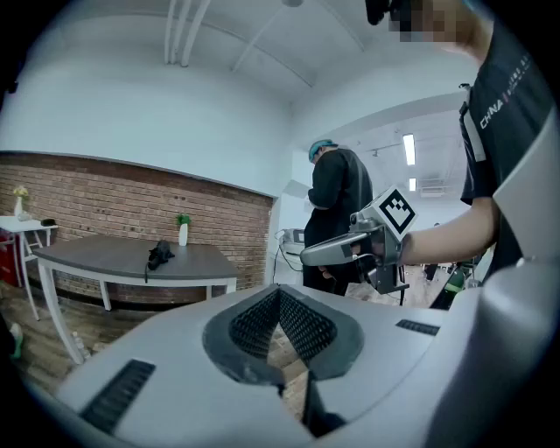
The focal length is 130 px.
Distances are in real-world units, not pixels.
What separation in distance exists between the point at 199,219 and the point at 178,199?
0.296 meters

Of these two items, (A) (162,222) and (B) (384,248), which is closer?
(B) (384,248)

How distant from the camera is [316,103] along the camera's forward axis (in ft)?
4.877

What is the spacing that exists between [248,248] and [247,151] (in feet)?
3.883

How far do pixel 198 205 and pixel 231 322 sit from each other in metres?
1.454

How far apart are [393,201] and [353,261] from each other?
0.116 m

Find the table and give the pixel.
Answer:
(104, 259)

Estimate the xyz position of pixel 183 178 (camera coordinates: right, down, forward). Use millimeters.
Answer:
(-984, -433, 1133)

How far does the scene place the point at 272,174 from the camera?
5.429 ft

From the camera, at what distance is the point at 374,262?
0.592ft

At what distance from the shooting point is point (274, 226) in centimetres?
171.5

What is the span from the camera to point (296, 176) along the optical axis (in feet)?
5.224

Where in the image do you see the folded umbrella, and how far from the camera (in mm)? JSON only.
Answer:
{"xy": [160, 255], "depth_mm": 558}

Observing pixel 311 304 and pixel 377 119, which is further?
pixel 377 119

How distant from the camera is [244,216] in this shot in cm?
157.4

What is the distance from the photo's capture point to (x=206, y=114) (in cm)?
110.4

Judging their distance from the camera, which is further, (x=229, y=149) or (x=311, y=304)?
(x=229, y=149)

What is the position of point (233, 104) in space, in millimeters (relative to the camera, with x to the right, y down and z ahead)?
(-582, -1444, 1272)

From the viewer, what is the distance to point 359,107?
40.14 inches
